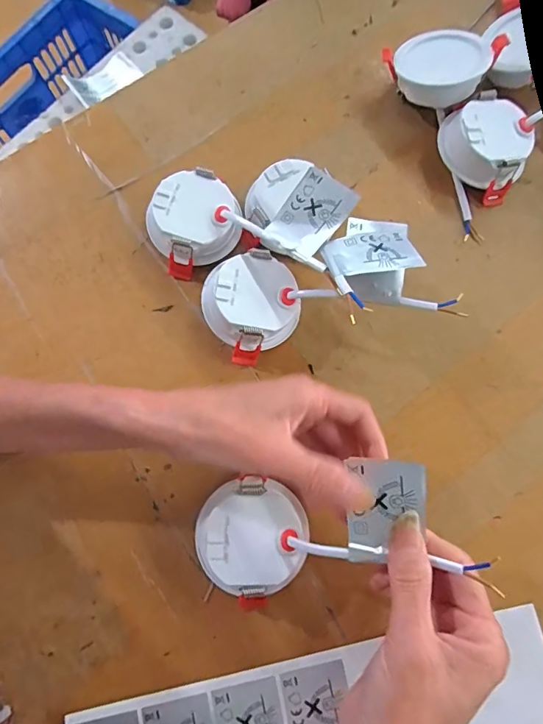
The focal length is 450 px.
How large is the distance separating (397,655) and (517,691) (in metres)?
0.132

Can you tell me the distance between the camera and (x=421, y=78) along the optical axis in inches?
13.89

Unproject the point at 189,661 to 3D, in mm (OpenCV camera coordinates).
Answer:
(-52, 190, 287)

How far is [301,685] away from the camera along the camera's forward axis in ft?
0.912

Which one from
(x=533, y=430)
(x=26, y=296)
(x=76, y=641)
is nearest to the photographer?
(x=76, y=641)

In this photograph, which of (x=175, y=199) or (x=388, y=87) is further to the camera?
(x=388, y=87)

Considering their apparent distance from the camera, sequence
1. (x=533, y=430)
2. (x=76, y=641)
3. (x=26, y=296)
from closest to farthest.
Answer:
(x=76, y=641), (x=533, y=430), (x=26, y=296)

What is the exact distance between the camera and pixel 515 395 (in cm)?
32.3

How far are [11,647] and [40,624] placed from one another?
0.070ft

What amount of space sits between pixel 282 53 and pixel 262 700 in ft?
1.583

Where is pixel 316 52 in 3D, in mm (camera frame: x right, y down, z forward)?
(38, -266, 389)

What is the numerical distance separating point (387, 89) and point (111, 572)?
0.431 metres

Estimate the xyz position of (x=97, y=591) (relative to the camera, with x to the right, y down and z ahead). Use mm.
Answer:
(-114, 150, 295)

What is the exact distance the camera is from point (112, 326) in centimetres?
34.4

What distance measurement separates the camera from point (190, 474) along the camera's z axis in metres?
0.317

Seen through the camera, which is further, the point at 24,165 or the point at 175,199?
the point at 24,165

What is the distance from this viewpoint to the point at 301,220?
30.2 centimetres

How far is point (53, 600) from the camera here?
29.5 cm

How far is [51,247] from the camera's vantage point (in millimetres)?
359

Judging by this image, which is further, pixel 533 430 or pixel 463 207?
pixel 463 207

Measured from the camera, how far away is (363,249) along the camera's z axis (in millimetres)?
286

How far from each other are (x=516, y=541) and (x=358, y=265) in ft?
0.687

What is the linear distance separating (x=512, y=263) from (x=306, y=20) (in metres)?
0.274
